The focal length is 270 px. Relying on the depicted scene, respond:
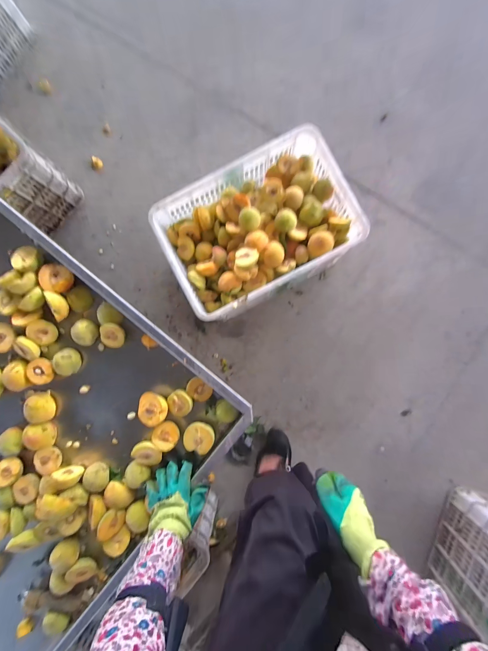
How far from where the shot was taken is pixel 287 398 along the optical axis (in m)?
1.001

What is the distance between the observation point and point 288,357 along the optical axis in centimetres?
100.3

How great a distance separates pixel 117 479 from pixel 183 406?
0.774ft

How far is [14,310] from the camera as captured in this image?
1.982 feet

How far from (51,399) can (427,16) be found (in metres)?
1.814

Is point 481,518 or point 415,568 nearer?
point 481,518

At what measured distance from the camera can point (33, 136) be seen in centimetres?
113.8

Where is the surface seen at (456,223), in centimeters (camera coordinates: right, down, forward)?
(76.3, -36.8, 97.1)

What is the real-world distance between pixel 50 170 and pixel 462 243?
145.7 cm

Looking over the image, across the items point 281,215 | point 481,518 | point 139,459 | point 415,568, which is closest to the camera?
point 139,459

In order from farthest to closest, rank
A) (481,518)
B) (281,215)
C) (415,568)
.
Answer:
1. (415,568)
2. (481,518)
3. (281,215)

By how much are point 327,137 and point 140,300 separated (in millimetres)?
957

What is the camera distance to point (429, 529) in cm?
98.1

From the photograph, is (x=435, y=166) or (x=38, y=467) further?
(x=435, y=166)

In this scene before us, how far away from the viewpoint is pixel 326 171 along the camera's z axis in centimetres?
77.9

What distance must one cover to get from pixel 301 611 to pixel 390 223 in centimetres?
109.5

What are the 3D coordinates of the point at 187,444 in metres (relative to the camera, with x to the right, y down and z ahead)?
(-0.120, 0.254, 0.577)

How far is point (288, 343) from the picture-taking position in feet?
3.296

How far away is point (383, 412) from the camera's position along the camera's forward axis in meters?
0.981

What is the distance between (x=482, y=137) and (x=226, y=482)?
153.6 centimetres

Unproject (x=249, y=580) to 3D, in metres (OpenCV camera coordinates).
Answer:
(0.007, 0.352, 0.374)

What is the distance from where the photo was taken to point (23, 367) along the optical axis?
61.0 cm

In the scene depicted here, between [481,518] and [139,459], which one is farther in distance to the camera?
[481,518]
